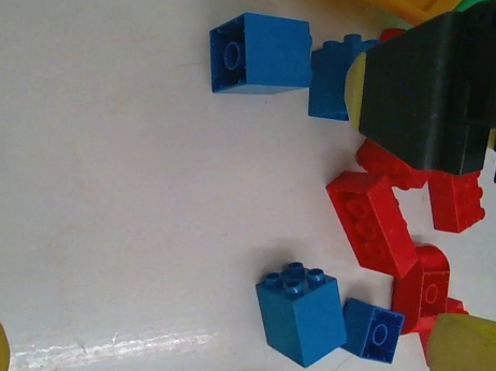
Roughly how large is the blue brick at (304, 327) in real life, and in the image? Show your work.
Actual size ≈ 5.2 cm
Opposite edges: (292, 263), (312, 363)
Apparent size = √((312 - 292)² + (363 - 263)²) = 102 px
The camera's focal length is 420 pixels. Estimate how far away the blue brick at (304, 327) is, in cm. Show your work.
Distance from the camera = focal length × actual size / apparent size = 420 × 5.2 / 102 = 21.4 cm
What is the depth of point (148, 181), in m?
0.201
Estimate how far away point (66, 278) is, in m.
0.184
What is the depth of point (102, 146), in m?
0.189
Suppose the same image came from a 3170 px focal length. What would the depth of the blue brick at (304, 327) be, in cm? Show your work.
Distance from the camera = focal length × actual size / apparent size = 3170 × 5.2 / 102 = 161.6 cm
